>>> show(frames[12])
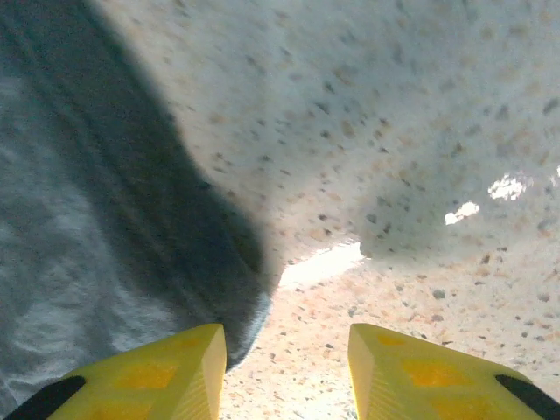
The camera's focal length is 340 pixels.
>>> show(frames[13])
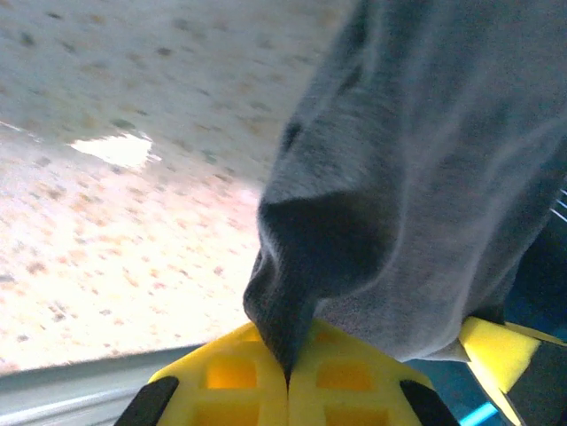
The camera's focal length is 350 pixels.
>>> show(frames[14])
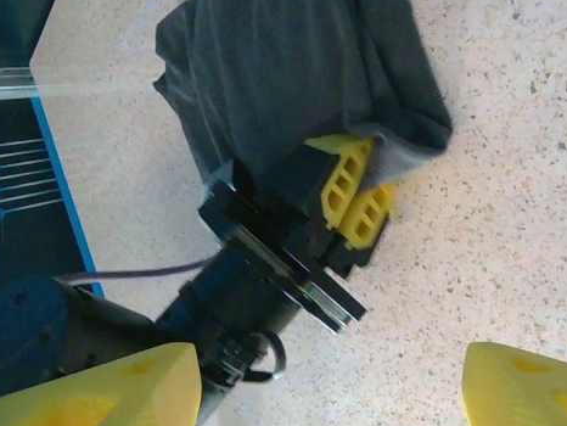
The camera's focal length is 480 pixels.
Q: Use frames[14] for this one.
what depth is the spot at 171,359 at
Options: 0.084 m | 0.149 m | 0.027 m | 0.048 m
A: 0.084 m
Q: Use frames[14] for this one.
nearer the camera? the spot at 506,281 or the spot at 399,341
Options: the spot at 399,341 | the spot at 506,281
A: the spot at 506,281
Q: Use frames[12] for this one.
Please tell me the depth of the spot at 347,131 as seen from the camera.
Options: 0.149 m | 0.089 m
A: 0.089 m
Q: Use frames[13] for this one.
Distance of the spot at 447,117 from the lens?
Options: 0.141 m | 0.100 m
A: 0.141 m
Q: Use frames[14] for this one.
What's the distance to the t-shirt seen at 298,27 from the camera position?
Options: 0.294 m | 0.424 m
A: 0.294 m
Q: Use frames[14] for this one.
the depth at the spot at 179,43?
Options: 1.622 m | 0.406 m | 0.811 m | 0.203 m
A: 0.406 m
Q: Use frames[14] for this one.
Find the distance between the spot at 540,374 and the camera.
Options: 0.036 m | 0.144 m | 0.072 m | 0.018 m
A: 0.072 m
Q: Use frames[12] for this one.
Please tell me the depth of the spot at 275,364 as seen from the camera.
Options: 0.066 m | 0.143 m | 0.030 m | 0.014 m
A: 0.143 m
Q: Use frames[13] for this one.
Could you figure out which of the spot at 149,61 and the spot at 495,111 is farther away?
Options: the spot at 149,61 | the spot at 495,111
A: the spot at 495,111
